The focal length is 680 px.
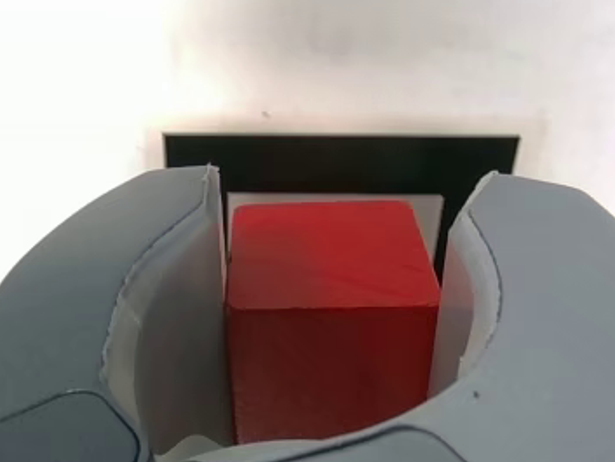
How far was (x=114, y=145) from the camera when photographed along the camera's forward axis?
18.6 cm

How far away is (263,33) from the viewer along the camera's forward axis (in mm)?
175

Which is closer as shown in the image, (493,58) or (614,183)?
(493,58)

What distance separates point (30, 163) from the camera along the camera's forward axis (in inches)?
7.34

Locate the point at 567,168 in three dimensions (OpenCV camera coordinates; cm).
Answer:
(7.1, -1.7, 20.0)

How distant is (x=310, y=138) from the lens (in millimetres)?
190

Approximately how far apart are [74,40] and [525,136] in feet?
0.406

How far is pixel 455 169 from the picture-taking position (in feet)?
0.649

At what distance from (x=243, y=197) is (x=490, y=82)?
2.89 inches

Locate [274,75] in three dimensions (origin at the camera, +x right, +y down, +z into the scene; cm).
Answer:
(-0.9, -4.1, 18.1)

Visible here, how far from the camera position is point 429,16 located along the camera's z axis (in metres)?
0.176

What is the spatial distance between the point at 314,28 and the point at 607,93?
0.260 ft

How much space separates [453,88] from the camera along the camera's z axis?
0.186 meters

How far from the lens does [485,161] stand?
197 mm

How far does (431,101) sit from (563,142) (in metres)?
0.039

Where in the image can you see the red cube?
(331, 316)
